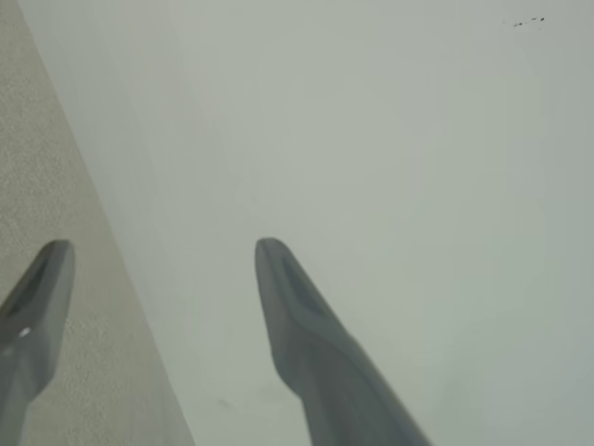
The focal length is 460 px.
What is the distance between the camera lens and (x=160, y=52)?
22.14 inches

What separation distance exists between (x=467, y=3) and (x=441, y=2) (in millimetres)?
32

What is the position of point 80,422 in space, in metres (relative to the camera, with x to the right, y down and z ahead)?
(-0.146, 0.139, 0.292)

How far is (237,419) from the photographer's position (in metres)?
1.007

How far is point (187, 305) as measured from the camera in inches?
31.67

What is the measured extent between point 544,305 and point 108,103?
812mm

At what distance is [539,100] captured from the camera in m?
0.695

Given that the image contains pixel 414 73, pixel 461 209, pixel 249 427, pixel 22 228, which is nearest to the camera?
pixel 22 228

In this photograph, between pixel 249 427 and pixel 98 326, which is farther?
pixel 249 427

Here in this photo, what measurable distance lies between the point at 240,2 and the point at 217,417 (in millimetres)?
828

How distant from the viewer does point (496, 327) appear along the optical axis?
0.936 metres

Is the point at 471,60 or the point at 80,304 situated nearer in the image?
the point at 80,304

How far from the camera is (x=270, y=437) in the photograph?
3.482ft

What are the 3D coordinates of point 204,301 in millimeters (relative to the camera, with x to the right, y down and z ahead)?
(-162, 139, 805)

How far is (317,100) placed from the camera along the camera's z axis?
25.07 inches

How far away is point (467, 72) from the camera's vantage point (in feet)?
2.149

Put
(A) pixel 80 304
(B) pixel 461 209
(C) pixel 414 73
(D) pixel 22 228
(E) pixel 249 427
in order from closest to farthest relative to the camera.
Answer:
(D) pixel 22 228
(A) pixel 80 304
(C) pixel 414 73
(B) pixel 461 209
(E) pixel 249 427

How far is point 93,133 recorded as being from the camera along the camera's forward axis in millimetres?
601

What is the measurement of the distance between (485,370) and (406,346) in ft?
0.599

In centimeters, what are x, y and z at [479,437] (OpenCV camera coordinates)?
(39.9, 47.9, 114.3)

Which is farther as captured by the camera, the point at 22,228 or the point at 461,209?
the point at 461,209

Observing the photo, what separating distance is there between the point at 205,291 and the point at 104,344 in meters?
0.432

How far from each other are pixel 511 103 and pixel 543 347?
1.716ft
